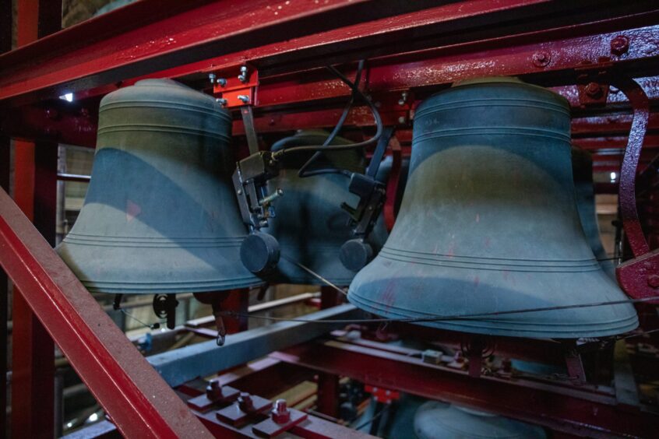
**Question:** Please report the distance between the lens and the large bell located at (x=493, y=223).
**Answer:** About 136.9 cm.

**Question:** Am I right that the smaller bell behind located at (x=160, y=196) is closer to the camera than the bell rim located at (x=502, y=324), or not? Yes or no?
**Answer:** No.

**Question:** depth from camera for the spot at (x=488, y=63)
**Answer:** About 156.7 cm.

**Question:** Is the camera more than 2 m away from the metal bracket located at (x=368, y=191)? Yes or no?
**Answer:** No.

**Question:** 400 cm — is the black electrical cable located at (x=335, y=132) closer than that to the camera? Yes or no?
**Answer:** Yes.

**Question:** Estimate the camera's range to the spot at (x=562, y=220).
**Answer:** About 139.3 cm.

